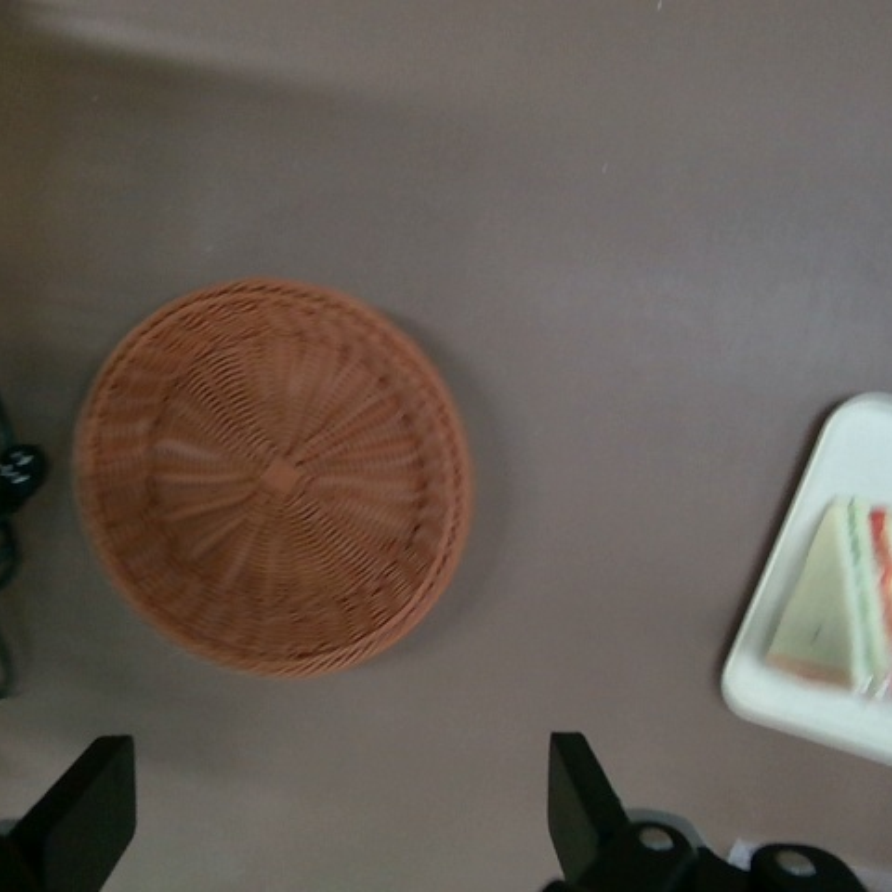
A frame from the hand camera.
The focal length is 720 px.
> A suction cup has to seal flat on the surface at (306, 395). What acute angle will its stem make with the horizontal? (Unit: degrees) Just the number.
84
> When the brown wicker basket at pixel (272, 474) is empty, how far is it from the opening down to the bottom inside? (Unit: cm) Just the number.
3.8
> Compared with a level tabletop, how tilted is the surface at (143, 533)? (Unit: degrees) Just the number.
40
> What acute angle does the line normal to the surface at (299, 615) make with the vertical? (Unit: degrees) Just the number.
33
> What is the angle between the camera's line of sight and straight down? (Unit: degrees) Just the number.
9
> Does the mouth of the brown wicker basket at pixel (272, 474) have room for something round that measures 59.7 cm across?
no
